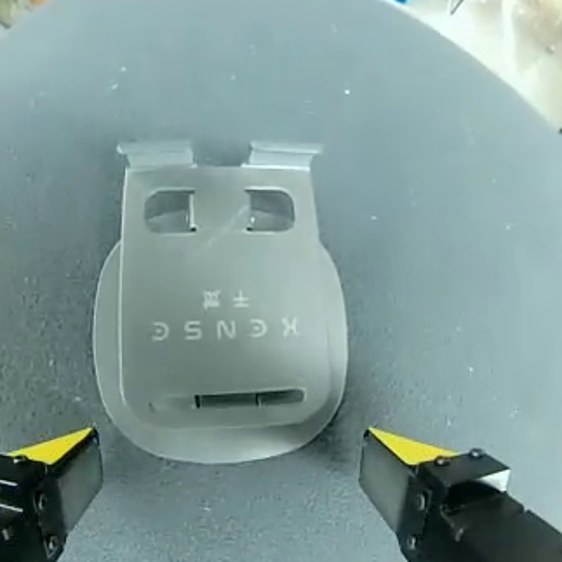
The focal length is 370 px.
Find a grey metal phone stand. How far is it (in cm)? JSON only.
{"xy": [214, 333], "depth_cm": 10.0}
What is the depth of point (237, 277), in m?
0.10
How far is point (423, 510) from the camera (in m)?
0.07
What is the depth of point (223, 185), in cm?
10.7
